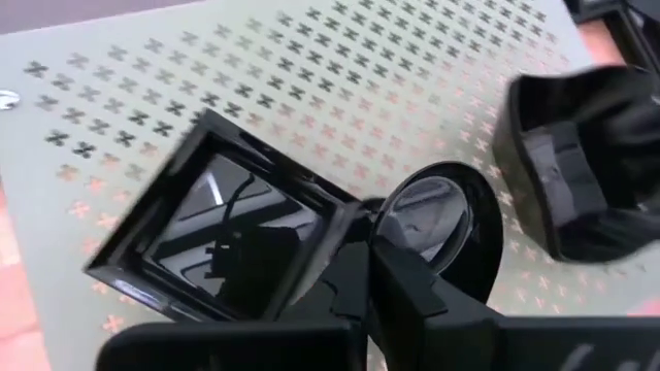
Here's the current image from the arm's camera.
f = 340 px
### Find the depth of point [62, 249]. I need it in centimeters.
13.1 cm.

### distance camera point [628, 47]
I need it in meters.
0.435 m.

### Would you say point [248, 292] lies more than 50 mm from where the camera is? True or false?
True.

